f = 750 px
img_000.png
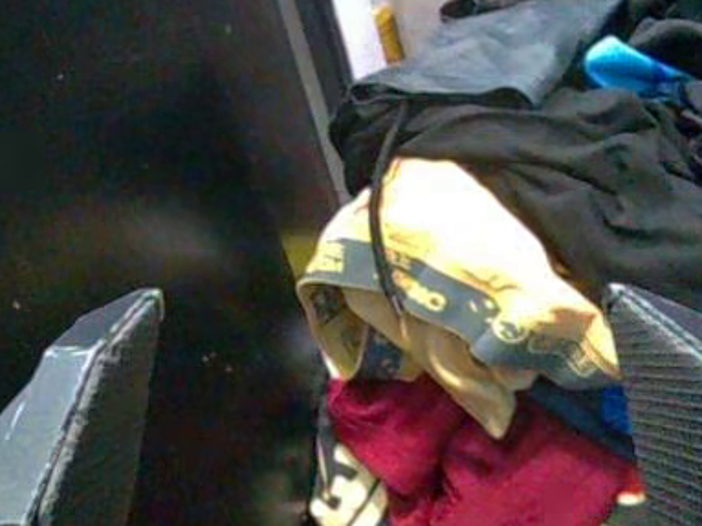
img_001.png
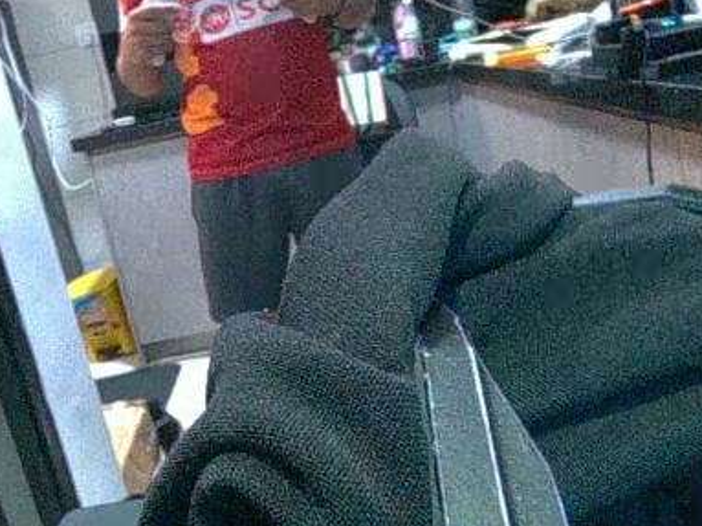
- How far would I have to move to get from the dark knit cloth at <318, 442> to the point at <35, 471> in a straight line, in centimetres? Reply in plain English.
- Going straight from the dark knit cloth at <318, 442> to the point at <35, 471> covers 113.2cm.
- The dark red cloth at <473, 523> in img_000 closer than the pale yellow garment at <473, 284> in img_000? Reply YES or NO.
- NO.
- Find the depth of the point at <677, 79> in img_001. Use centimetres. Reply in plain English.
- The range from the camera to the point at <677, 79> in img_001 is 101.6cm.
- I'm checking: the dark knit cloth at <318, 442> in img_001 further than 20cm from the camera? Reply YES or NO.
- NO.
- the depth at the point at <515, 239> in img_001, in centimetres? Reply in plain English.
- From where the picture was taken, the point at <515, 239> in img_001 is about 11.8cm away.
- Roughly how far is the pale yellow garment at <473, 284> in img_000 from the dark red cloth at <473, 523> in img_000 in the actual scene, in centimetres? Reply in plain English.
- In the real scene, the pale yellow garment at <473, 284> in img_000 and the dark red cloth at <473, 523> in img_000 are separated by 14.2cm, point to point.
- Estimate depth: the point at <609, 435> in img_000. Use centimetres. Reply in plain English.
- Looking through the camera, the point at <609, 435> in img_000 is about 35.5cm away.
